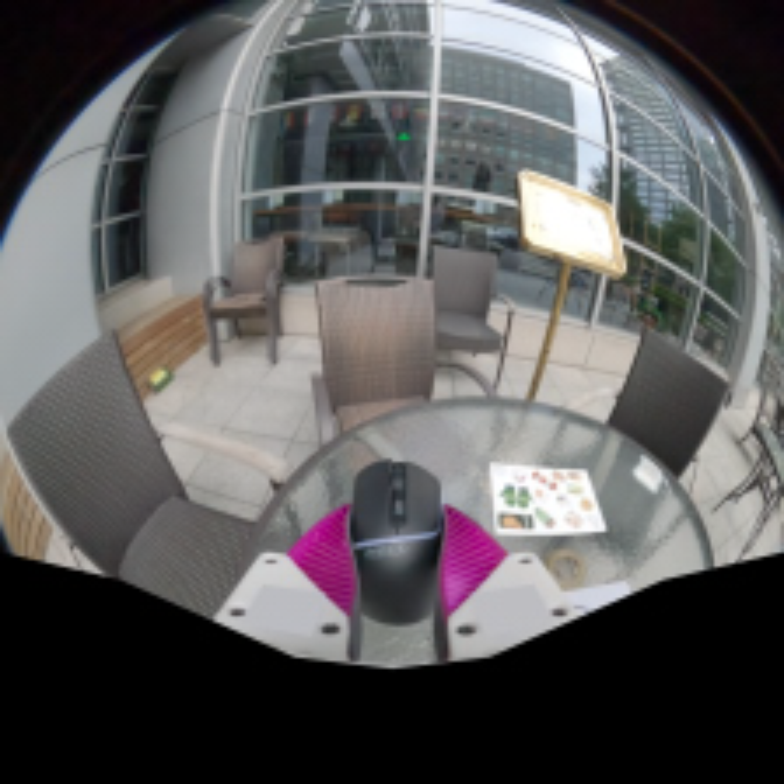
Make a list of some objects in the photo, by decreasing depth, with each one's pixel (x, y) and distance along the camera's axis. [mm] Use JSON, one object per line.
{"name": "brown wicker chair", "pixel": [257, 271], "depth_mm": 2370}
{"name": "brown wicker chair", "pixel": [463, 278], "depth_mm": 2222}
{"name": "wooden bench", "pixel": [169, 334], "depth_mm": 2095}
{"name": "yellow green object", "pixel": [162, 376], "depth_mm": 1970}
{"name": "brown wicker chair", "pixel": [379, 358], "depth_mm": 1254}
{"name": "gold sign stand", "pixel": [565, 225], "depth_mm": 793}
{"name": "white paper", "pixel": [526, 498], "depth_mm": 465}
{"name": "white paper", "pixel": [596, 596], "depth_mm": 285}

